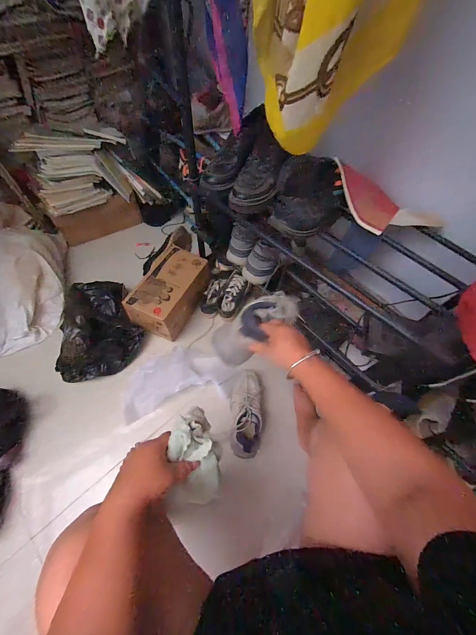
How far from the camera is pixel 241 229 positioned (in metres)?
0.73

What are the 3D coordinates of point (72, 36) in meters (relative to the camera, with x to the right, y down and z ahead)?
(-0.616, -1.045, 0.926)

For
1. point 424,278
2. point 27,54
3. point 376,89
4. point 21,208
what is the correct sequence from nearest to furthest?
point 376,89
point 424,278
point 27,54
point 21,208

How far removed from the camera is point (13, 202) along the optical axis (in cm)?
106.7

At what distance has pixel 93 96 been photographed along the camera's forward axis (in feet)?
3.52

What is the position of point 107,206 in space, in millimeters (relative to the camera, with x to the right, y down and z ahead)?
(-608, -515, 1157)

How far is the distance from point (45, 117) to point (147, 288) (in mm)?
840

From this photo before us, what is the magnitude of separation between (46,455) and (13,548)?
0.21m

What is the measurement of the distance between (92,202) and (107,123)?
0.35 m

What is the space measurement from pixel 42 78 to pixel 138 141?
371mm

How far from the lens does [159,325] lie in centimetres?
86.6

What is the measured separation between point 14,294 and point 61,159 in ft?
1.83

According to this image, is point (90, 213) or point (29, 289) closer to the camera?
point (29, 289)

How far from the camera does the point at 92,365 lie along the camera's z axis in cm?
88.4

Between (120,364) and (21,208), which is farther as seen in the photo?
(21,208)

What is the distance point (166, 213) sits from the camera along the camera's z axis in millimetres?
1263

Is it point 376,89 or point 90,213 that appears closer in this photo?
point 376,89

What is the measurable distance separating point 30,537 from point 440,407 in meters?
1.09

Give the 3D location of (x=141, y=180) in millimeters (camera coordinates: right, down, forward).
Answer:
(-422, -595, 1084)

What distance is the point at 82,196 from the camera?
1.07m

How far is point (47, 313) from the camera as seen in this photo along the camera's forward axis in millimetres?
958

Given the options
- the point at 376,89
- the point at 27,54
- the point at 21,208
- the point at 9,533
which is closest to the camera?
the point at 376,89

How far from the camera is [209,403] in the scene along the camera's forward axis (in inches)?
33.51
